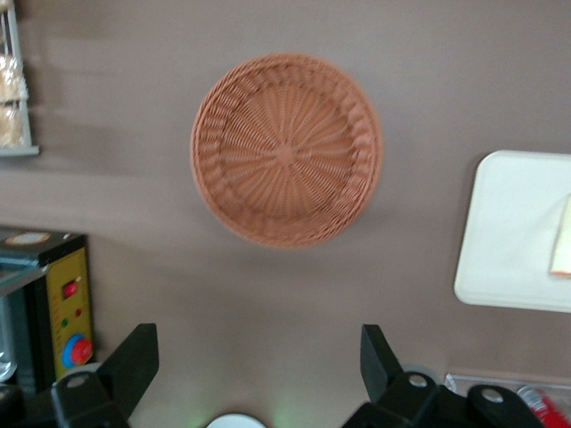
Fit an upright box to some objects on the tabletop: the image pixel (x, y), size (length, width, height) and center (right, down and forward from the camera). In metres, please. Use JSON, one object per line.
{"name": "round wicker basket", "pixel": [286, 149], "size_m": [0.285, 0.284, 0.058], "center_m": [0.001, -0.094, 0.556]}

